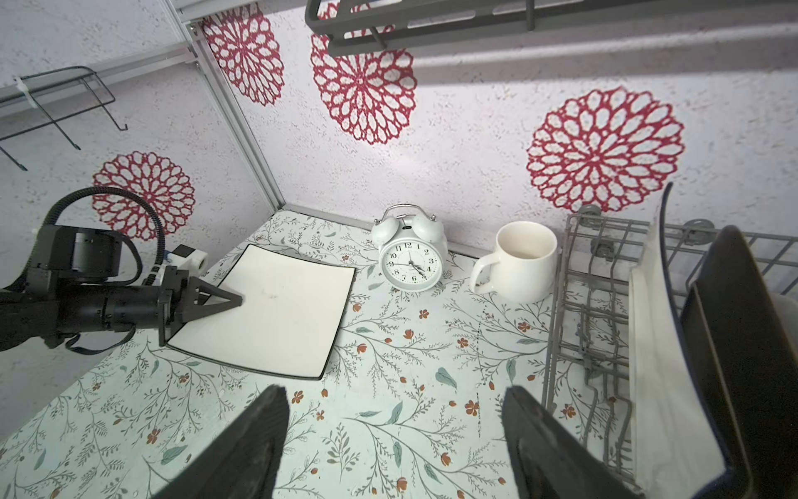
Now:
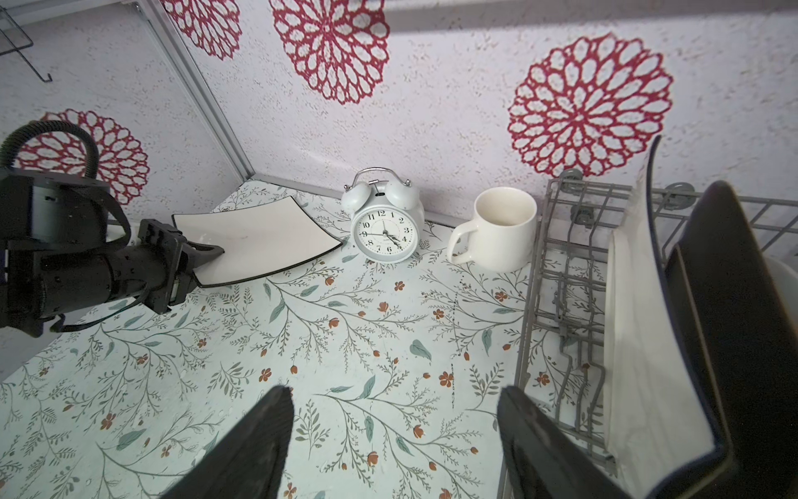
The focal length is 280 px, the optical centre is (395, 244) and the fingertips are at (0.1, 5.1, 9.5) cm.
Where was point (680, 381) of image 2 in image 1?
[695, 411]
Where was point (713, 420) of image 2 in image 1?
[724, 446]
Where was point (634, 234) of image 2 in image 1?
[651, 270]
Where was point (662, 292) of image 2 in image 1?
[675, 328]
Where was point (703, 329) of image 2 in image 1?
[721, 367]
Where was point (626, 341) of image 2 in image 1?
[648, 373]
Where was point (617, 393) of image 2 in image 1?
[642, 426]
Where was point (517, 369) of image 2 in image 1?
[542, 400]
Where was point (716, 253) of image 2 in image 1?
[731, 294]
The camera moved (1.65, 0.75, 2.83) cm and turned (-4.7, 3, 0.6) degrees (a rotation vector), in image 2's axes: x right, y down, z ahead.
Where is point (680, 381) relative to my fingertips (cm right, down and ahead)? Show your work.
Same point in image 1: (695, 411)
Lens distortion: small
Without the rotation = (695, 411) rotated by (4.7, -3, -0.6) degrees = (655, 371)
Parallax in x = 655 - 680 = -25 px
Pixels from centre = 655 - 395 = 260 px
Depth = (focal length * move right - pixels from centre * move ahead) / parallax = (280 * 1.65 - 260 * 2.83) / (-25) = (462 - 735.8) / (-25) = -273.8 / (-25) = 11.0 cm
Right of the camera: about 11.2 cm
Down from the camera: about 5.0 cm
From the fingertips = (right, down, depth) - fingertips = (11.2, 5.0, 11.0) - (0.1, 5.1, 9.5) = (11.1, -0.1, 1.5) cm
Would closing now pinch that exact spot? no
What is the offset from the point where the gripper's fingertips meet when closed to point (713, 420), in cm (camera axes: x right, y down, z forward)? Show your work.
Same point in image 1: (724, 446)
Lens distortion: small
Without the rotation = (724, 446) rotated by (4.7, -3, -0.6) degrees = (678, 400)
Parallax in x = 678 - 713 = -35 px
Pixels from centre = 678 - 395 = 283 px
Depth = (focal length * move right - pixels from centre * move ahead) / parallax = (280 * 1.65 - 283 * 2.83) / (-35) = (462 - 800.89) / (-35) = -338.89 / (-35) = 9.7 cm
Right of the camera: about 11.0 cm
Down from the camera: about 5.7 cm
From the fingertips = (right, down, depth) - fingertips = (11.0, 5.7, 9.7) - (0.1, 5.1, 9.5) = (10.9, 0.6, 0.2) cm
Would closing now pinch that exact spot? no
